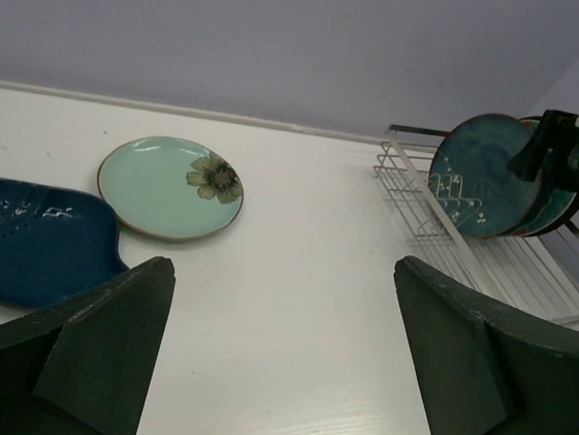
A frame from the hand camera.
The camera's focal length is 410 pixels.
Q: Can you see whether point (463, 129) or point (409, 115) is farther from the camera? Tell me briefly.
A: Looks like point (409, 115).
Q: What is the distance between the camera and point (548, 78)? Give it in cm. Round it. Tell me briefly.
A: Roughly 87 cm.
Q: Quick one: depth of point (254, 99)? Give it in cm. Round it. Tell me briefly.
A: 76 cm or so.
Q: How far is point (386, 247) away from point (254, 99)? Give it in cm. Round it. Tell me briefly.
A: About 36 cm apart.
Q: From the camera's point of view, which is nearer: point (283, 287) or point (386, 247)? Tell me briefly.
A: Point (283, 287).
Q: Report the point-to-point distance between point (566, 334) and point (463, 129). Give it in cm. Round it. Tell me briefly.
A: 71 cm
